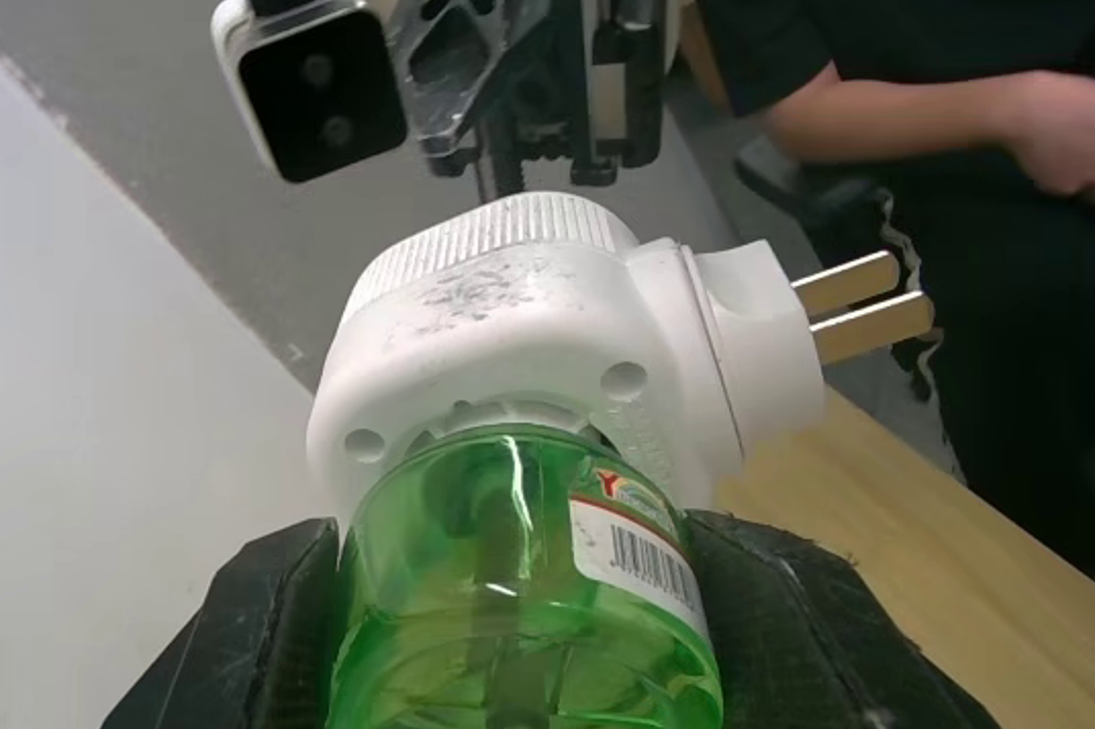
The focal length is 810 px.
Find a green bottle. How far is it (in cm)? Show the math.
Pixel: (524, 678)
Edges: (338, 625), (703, 625)
Span in the image = 703 - 338 = 365 px
Real span ≈ 3.7 cm
Distance = focal length · real span / span in the image = 810 · 3.7 / 365 = 8.2 cm
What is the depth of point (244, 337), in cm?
64.3
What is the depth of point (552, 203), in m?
0.116
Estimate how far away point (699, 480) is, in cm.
11.3
